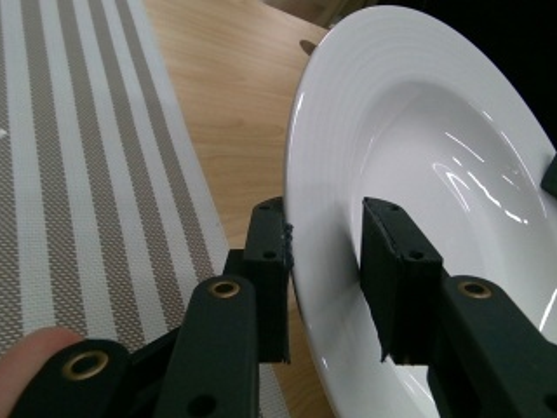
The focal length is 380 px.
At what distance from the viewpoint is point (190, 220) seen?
22.9cm

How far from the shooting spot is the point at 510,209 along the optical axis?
191 mm

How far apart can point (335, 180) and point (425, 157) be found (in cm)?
9.1

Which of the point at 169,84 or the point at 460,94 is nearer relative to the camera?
the point at 460,94

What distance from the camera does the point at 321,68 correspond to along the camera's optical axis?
114 mm

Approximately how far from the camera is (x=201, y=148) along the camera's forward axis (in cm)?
27.2

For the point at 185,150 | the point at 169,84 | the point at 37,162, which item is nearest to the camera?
the point at 37,162

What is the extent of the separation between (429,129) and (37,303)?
19.0cm

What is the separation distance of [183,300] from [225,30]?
1.021 ft

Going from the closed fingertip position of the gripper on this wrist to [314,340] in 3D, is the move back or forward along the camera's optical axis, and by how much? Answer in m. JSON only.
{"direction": "back", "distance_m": 0.032}

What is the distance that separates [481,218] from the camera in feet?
0.61

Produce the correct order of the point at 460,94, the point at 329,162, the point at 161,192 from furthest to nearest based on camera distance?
the point at 161,192
the point at 460,94
the point at 329,162

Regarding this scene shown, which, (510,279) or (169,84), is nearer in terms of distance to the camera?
(510,279)

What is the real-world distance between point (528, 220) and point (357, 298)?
149 millimetres

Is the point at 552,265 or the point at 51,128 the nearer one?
the point at 552,265

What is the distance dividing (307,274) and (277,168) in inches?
8.85

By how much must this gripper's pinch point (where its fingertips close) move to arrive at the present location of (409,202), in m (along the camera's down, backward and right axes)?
(-0.010, -0.051, 0.044)

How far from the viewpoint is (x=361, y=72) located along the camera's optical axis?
0.13 m

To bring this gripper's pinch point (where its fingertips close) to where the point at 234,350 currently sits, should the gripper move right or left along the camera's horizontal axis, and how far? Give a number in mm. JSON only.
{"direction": "left", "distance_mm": 20}

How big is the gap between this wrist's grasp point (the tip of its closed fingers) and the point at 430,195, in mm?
83

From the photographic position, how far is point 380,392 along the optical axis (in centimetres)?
8.9

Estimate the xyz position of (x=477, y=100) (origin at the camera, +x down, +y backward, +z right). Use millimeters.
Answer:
(-54, -183, 99)

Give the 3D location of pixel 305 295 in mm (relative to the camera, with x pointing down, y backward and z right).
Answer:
(19, -85, 6)

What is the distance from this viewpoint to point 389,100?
15.6cm

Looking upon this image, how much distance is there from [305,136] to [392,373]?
0.07 meters

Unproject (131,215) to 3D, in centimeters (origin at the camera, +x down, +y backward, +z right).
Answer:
(0.3, -21.0, -8.1)

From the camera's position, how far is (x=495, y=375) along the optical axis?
49mm
